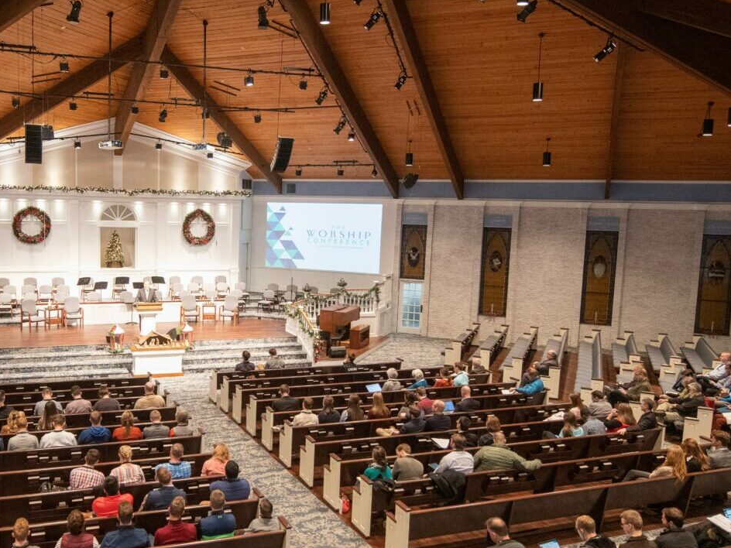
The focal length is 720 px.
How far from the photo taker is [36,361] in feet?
46.4

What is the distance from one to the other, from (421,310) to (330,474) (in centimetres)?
1274

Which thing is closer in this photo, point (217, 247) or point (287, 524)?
point (287, 524)

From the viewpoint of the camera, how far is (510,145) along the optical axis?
17.9 m

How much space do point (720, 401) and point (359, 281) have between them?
1139cm

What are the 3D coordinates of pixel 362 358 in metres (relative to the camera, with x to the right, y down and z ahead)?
(-0.14, 2.09, 17.79)

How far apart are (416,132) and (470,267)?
14.0ft

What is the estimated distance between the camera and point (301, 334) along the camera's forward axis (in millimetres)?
17322

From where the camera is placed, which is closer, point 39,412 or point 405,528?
point 405,528

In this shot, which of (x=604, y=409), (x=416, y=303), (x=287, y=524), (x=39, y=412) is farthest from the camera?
(x=416, y=303)

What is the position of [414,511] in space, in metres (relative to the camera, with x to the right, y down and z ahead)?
(0.43, 2.25, 6.88)

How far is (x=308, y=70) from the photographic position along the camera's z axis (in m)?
15.4

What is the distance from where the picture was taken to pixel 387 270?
20981 millimetres

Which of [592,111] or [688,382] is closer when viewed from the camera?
[688,382]

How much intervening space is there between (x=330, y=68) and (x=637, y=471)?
975cm

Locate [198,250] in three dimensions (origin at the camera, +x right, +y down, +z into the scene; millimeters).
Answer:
(-5083, -716, 21206)

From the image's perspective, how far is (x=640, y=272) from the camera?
1914 centimetres

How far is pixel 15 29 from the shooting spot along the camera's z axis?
1314cm

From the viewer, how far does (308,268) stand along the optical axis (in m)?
22.0

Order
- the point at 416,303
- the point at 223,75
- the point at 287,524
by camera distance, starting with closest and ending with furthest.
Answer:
the point at 287,524 → the point at 223,75 → the point at 416,303

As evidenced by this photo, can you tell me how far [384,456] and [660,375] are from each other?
8.66 m

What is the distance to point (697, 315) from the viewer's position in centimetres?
1881

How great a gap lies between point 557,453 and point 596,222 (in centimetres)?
1131
